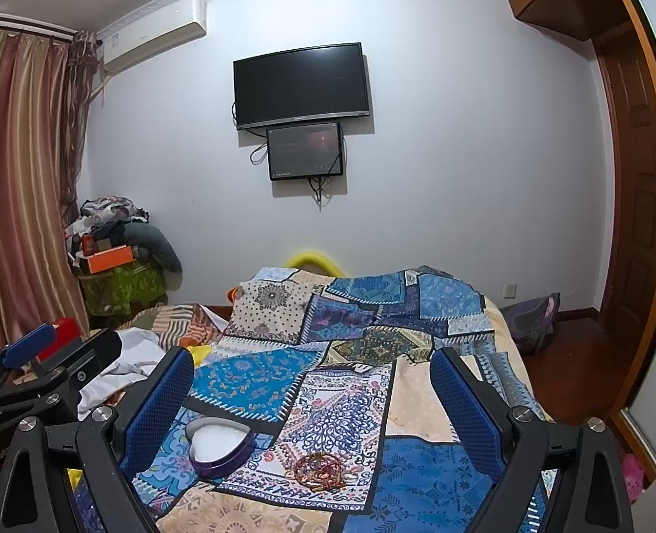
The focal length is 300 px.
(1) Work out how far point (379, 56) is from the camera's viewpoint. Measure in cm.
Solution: 137.4
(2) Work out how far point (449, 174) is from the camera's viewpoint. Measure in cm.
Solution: 151.9
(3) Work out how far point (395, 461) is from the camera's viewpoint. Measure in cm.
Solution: 28.8
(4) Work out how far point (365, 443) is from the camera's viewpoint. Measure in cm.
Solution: 33.0
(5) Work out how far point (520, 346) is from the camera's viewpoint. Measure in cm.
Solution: 139.9
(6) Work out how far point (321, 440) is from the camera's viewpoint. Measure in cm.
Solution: 33.7
